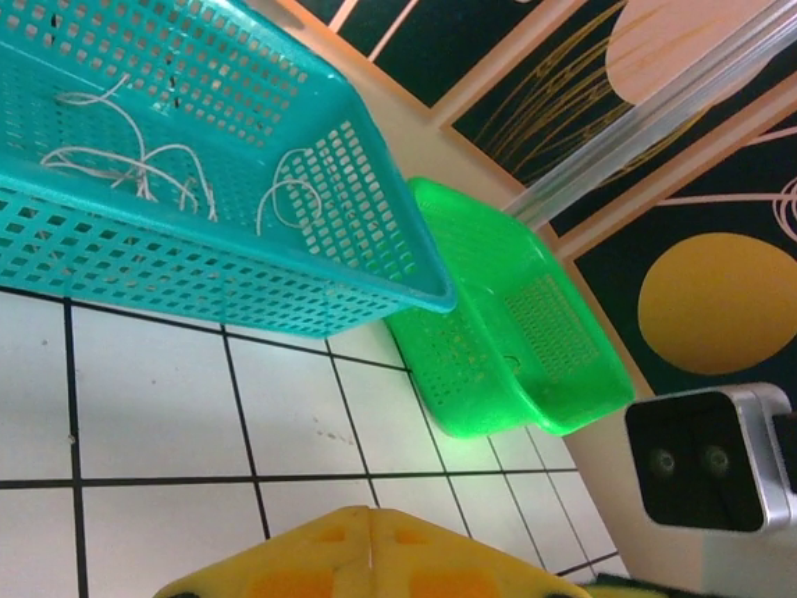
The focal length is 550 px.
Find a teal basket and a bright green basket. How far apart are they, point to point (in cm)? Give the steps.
Teal basket: at (223, 84), depth ≈ 43.9 cm
Bright green basket: at (522, 355), depth ≈ 72.7 cm
Offset across the image ≈ 39.8 cm
Depth offset = 72.7 - 43.9 = 28.8 cm
Distance = sqrt(offset across the image^2 + depth offset^2) = sqrt(39.8^2 + 28.8^2) = 49.1 cm
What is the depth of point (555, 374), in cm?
72.6
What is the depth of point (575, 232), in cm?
80.1
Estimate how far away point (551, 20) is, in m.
0.583
